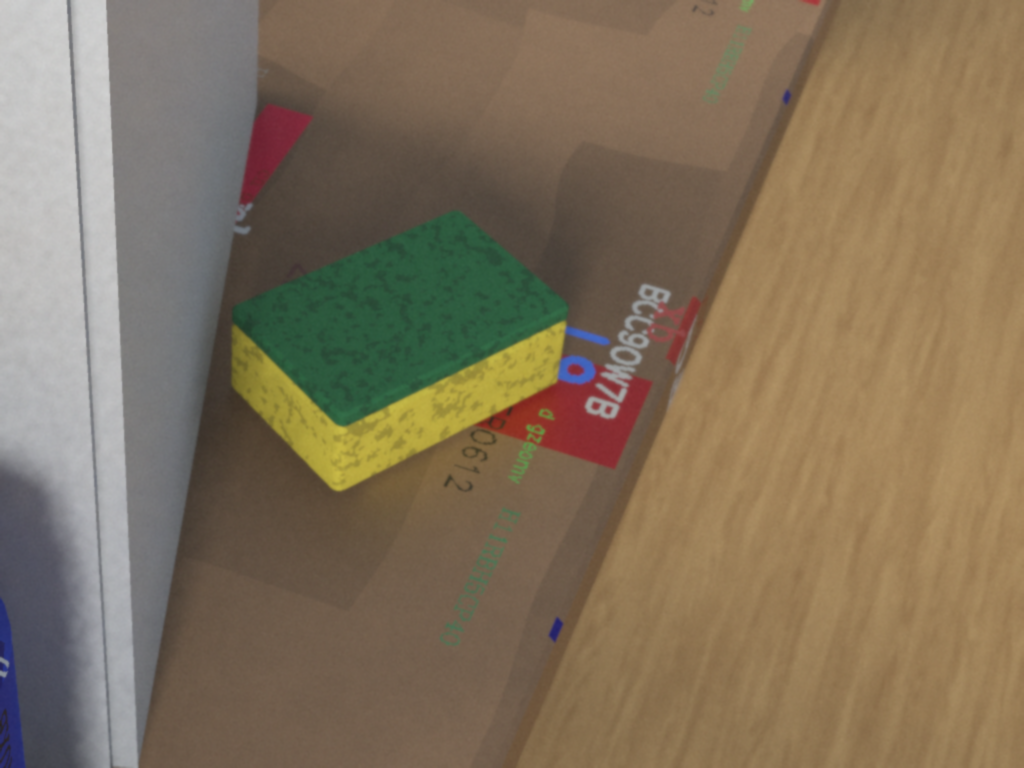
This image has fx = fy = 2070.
Q: How far would I have to move to get from the surface at <467, 541> to the sponge seen at <396, 347> in a straight line?
(A) 6.1 cm (B) 11.3 cm
A: A
Q: Tell me: the sponge seen at <396, 347> or the surface at <333, 117>, which is nearer the camera?
(A) the surface at <333, 117> (B) the sponge seen at <396, 347>
A: B
Q: Is the camera closer to the surface at <450, 182> than to the surface at <55, 475>?
(A) Yes (B) No
A: B
Q: Tell me the distance from the camera to the surface at <184, 499>.
(A) 16.9 cm (B) 31.9 cm (C) 9.0 cm (D) 60.1 cm
A: D
Q: Roughly how far is the surface at <539, 294> from the surface at <371, 331> in the actual scene?
(A) 5.5 cm (B) 3.0 cm (C) 10.2 cm
A: A
Q: How far off is the surface at <371, 331> from whoever took this picture?
(A) 104.4 cm (B) 61.6 cm
A: B
